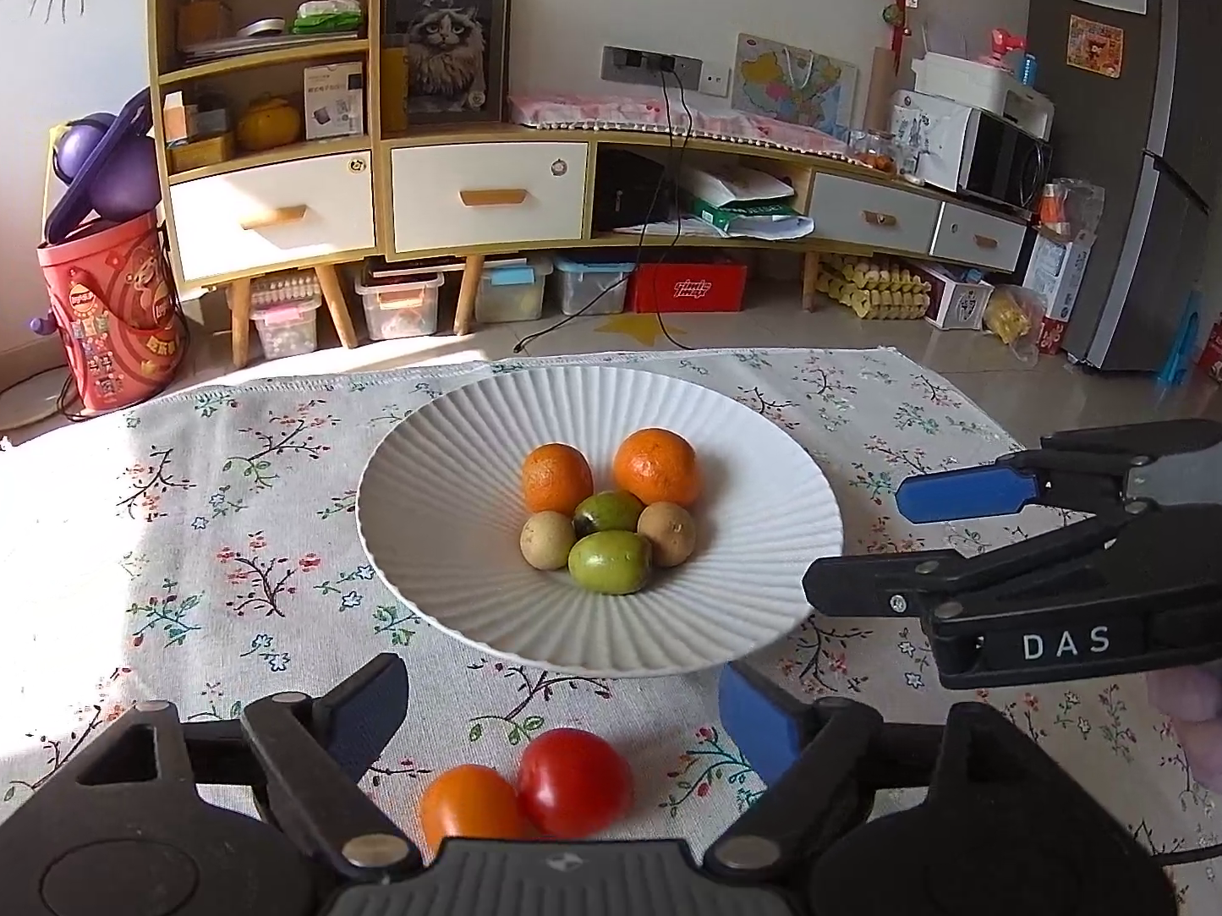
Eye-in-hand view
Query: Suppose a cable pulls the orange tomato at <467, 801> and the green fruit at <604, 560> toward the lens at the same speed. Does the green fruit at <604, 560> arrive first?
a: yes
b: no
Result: b: no
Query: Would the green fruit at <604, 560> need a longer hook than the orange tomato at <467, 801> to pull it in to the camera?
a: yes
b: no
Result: a: yes
